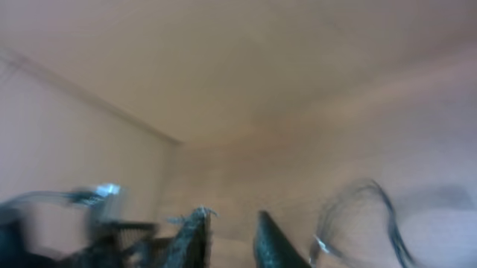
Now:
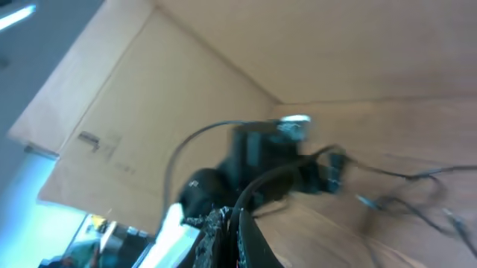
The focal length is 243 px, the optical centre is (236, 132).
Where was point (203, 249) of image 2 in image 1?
on the gripper
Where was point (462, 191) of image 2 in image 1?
[330, 176]
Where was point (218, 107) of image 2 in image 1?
[116, 158]
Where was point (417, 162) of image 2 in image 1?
[297, 163]
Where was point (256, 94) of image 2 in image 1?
[157, 138]
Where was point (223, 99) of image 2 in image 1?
[121, 148]
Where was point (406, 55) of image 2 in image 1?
[264, 76]
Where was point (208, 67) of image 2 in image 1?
[98, 118]
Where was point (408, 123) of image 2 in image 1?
[284, 133]
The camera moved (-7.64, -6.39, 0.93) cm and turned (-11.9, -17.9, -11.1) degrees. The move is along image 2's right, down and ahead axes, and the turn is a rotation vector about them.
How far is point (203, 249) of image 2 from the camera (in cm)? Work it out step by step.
In image 1: it moves with the camera, so can't triangulate
Depth by eye ≈ 6.4 cm
